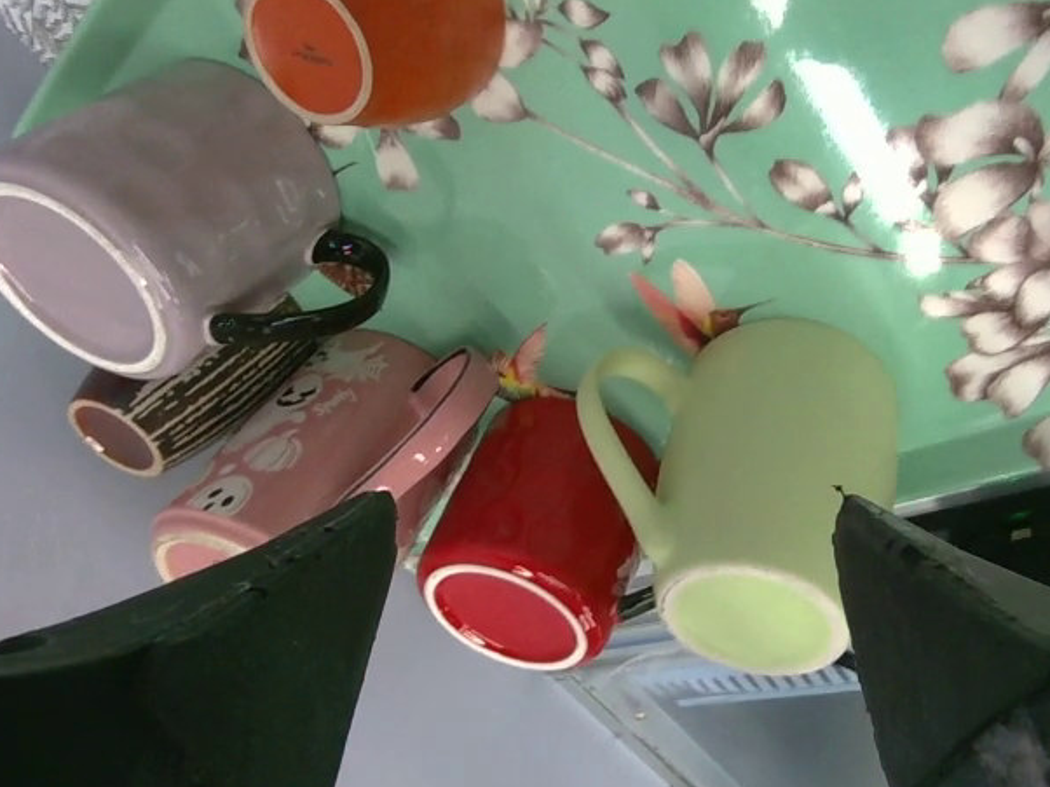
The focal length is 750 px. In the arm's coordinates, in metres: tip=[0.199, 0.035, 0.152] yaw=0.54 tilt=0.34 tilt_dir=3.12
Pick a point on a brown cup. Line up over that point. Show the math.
Brown cup: at (147, 423)
Spot straight below the gripper: (732, 213)
Gap right in the picture ≈ -0.204 m
Gap up in the picture ≈ -0.078 m
Picture right, in the arm's axes = (cos(yaw), sin(yaw)) = (cos(0.54), sin(0.54)) = (0.858, 0.514)
Picture up, in the arm's axes = (-sin(yaw), cos(yaw)) = (-0.514, 0.858)
Move = gap right · picture right + gap up · picture up = -0.204 · (0.858, 0.514) + (-0.078) · (-0.514, 0.858) = (-0.135, -0.172) m
Target = tip + move = (0.199, 0.035) + (-0.135, -0.172) = (0.064, -0.137) m
Distance to move = √((-0.135)² + (-0.172)²) = 0.219 m
Already lined up (within 0.02 m)? 0.219 ≥ 0.02, so no
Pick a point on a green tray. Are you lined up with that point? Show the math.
Green tray: at (569, 166)
Spot straight below the gripper: (732, 213)
Gap right in the picture ≈ -0.058 m
Gap up in the picture ≈ 0.009 m
Picture right, in the arm's axes = (cos(yaw), sin(yaw)) = (cos(0.54), sin(0.54)) = (0.858, 0.514)
Picture up, in the arm's axes = (-sin(yaw), cos(yaw)) = (-0.514, 0.858)
Move = gap right · picture right + gap up · picture up = -0.058 · (0.858, 0.514) + 0.009 · (-0.514, 0.858) = (-0.054, -0.022) m
Target = tip + move = (0.199, 0.035) + (-0.054, -0.022) = (0.145, 0.013) m
Distance to move = √((-0.054)² + (-0.022)²) = 0.058 m
Lined up (within 0.02 m)? 0.058 ≥ 0.02, so no
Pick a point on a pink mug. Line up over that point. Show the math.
Pink mug: at (363, 428)
Spot straight below the gripper: (732, 213)
Gap right in the picture ≈ -0.129 m
Gap up in the picture ≈ -0.086 m
Picture right, in the arm's axes = (cos(yaw), sin(yaw)) = (cos(0.54), sin(0.54)) = (0.858, 0.514)
Picture up, in the arm's axes = (-sin(yaw), cos(yaw)) = (-0.514, 0.858)
Move = gap right · picture right + gap up · picture up = -0.129 · (0.858, 0.514) + (-0.086) · (-0.514, 0.858) = (-0.066, -0.140) m
Target = tip + move = (0.199, 0.035) + (-0.066, -0.140) = (0.133, -0.105) m
Distance to move = √((-0.066)² + (-0.140)²) = 0.155 m
Already lined up (within 0.02 m)? 0.155 ≥ 0.02, so no
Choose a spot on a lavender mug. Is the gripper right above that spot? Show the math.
Lavender mug: at (152, 210)
Spot straight below the gripper: (732, 213)
Gap right in the picture ≈ -0.167 m
Gap up in the picture ≈ 0.010 m
Picture right, in the arm's axes = (cos(yaw), sin(yaw)) = (cos(0.54), sin(0.54)) = (0.858, 0.514)
Picture up, in the arm's axes = (-sin(yaw), cos(yaw)) = (-0.514, 0.858)
Move = gap right · picture right + gap up · picture up = -0.167 · (0.858, 0.514) + 0.010 · (-0.514, 0.858) = (-0.148, -0.077) m
Target = tip + move = (0.199, 0.035) + (-0.148, -0.077) = (0.051, -0.042) m
Distance to move = √((-0.148)² + (-0.077)²) = 0.167 m
Lined up (within 0.02 m)? 0.167 ≥ 0.02, so no
